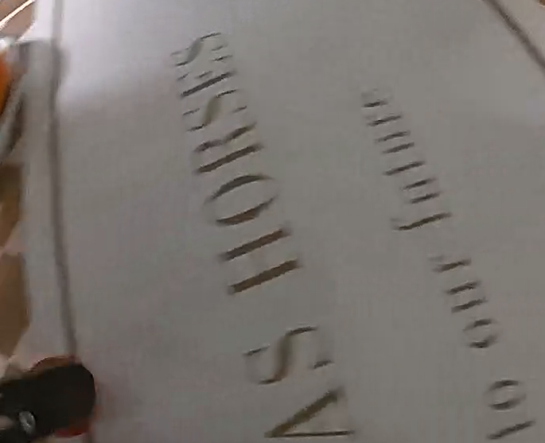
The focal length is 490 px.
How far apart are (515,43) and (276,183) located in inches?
4.84

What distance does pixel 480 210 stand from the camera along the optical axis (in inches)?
6.43

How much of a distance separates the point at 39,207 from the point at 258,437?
16.2 centimetres

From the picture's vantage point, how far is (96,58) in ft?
0.880

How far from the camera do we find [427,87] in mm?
190

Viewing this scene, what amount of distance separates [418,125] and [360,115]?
0.023 m

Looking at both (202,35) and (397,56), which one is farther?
(202,35)

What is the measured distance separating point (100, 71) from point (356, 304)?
19.6 cm

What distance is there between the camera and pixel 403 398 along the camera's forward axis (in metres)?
0.145

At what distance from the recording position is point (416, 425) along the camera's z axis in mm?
140

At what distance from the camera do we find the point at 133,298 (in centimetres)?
19.1

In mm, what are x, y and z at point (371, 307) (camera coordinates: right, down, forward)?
(33, 28, 161)

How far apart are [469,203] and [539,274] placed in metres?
0.036

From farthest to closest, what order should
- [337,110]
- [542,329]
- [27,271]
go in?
[27,271] > [337,110] > [542,329]

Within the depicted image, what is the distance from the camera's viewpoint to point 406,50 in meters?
0.201

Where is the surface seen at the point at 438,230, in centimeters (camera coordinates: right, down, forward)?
(5.7, 0.2, 16.5)

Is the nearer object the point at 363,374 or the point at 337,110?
the point at 363,374

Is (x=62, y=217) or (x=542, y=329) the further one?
(x=62, y=217)

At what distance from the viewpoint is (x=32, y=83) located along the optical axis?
0.284m

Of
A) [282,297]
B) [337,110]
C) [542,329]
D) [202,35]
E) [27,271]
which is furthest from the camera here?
[202,35]

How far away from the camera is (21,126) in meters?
0.268

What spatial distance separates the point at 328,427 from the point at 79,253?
0.441 ft

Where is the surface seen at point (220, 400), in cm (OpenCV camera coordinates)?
(-1.9, 6.2, 16.3)
